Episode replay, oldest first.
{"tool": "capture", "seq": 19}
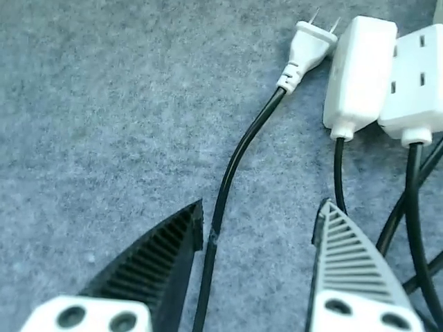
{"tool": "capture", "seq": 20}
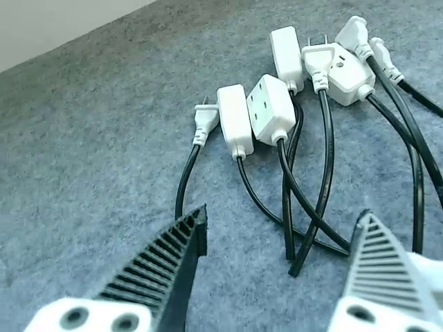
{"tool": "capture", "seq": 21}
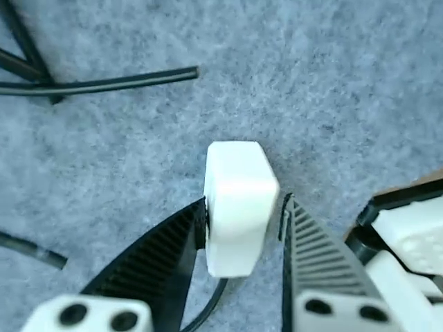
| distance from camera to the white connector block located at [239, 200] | 10.3 centimeters |
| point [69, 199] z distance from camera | 12.7 centimeters |
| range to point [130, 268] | 9.0 centimeters |
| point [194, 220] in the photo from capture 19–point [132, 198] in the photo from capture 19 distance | 5.1 centimeters |
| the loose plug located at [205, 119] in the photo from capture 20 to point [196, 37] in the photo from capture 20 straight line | 10.9 centimeters |
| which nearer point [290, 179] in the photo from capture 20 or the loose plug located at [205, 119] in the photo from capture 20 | Point [290, 179] in the photo from capture 20 |
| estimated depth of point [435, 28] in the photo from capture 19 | 13.7 centimeters |
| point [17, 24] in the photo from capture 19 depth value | 18.9 centimeters |
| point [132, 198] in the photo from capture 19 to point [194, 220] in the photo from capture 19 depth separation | 3.8 centimeters |
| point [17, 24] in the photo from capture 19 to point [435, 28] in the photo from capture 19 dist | 22.5 centimeters |
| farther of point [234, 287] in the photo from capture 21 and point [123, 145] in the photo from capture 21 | Point [234, 287] in the photo from capture 21 |
